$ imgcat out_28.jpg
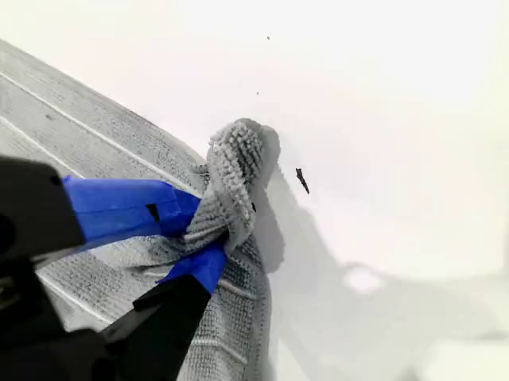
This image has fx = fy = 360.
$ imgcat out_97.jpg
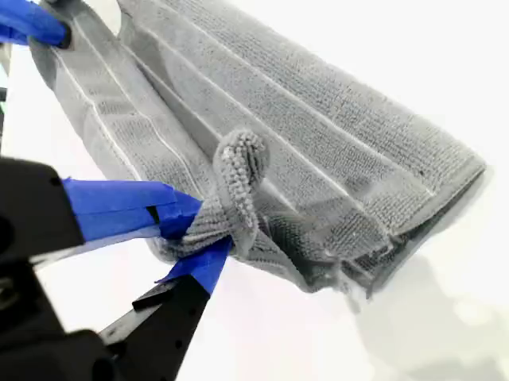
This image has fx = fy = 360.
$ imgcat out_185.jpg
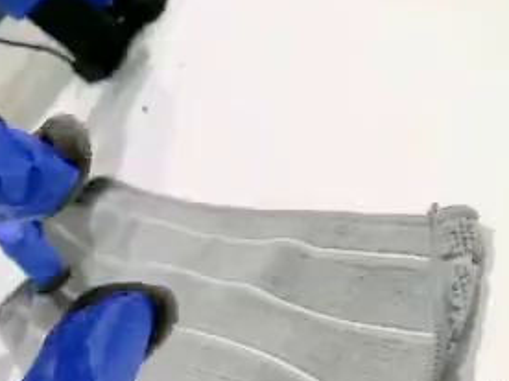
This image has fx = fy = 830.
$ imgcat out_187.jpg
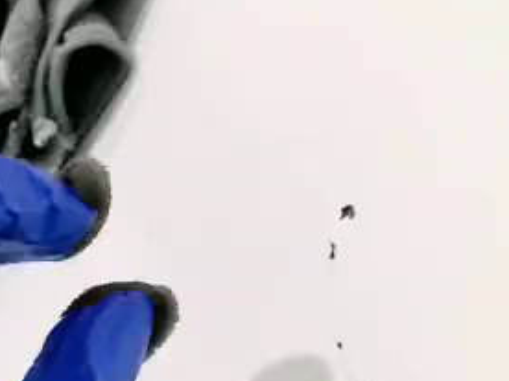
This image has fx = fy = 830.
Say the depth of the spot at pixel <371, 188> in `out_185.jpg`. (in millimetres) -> Roughly 313 mm from the viewpoint.
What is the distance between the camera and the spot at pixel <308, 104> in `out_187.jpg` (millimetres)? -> 193 mm.
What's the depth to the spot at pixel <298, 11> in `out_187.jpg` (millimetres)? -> The spot at pixel <298, 11> in `out_187.jpg` sits about 215 mm away.
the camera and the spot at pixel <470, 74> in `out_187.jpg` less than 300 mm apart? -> Yes.
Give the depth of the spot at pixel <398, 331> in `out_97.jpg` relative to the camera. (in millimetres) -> Roughly 183 mm.
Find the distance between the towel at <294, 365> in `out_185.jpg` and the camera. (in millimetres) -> 276 mm.
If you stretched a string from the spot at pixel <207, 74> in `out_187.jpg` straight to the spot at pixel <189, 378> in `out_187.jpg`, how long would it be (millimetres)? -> Somewhere around 89 mm.
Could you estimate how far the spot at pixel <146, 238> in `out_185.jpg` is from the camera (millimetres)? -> The camera is 414 mm from the spot at pixel <146, 238> in `out_185.jpg`.
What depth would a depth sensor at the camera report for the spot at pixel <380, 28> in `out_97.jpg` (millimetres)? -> Roughly 171 mm from the viewpoint.
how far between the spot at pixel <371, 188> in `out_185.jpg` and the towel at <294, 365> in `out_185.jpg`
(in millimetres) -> Around 76 mm.
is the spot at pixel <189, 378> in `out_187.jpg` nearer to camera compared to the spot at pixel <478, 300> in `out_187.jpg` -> No.
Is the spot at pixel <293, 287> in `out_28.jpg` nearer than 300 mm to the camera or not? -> Yes.
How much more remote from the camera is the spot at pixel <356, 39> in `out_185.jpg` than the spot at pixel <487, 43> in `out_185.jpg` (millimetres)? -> Just about 74 mm.
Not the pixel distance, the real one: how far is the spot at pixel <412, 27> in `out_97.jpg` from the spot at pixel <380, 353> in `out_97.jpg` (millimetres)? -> Just about 162 mm.
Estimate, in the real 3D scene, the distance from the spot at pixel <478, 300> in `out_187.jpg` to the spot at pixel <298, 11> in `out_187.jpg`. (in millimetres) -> That's roughly 101 mm.
